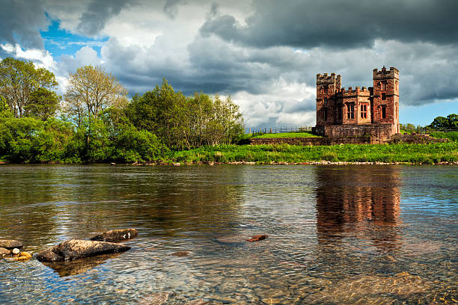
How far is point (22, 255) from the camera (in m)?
6.85
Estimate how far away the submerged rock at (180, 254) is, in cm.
713.7
